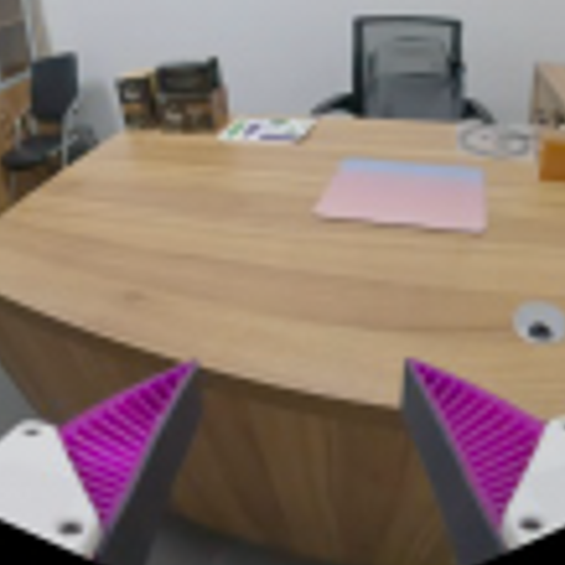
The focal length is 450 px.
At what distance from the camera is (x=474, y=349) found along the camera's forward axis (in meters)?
0.444

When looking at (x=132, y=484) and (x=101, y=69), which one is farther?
(x=101, y=69)

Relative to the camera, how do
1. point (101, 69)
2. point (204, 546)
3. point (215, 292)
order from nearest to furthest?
point (215, 292) → point (204, 546) → point (101, 69)

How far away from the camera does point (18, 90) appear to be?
2210 mm

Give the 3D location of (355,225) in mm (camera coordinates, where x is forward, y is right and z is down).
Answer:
(650, 105, -81)

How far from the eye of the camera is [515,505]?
0.073 meters

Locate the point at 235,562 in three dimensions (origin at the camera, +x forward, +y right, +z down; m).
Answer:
(0.946, -0.114, 0.702)

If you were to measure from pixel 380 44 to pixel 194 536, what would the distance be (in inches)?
65.30

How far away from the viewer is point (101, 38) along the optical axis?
2.242 m

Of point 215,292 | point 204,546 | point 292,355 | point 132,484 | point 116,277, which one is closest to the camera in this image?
point 132,484

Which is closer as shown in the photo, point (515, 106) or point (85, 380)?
point (85, 380)

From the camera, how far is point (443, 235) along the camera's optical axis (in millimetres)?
605

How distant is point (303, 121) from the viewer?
1006mm

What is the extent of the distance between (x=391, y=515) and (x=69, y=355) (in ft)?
1.701

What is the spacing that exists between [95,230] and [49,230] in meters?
0.102

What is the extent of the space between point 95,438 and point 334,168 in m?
0.754

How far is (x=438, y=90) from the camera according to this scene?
1366 millimetres

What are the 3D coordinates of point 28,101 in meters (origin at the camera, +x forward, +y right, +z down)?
(2.312, -1.585, -1.035)

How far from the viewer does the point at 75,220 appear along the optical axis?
2.461 ft

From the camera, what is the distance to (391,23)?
1.470 meters

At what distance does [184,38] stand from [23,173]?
124.0cm

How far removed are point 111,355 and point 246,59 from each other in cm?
195.2

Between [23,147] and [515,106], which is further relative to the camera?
[23,147]
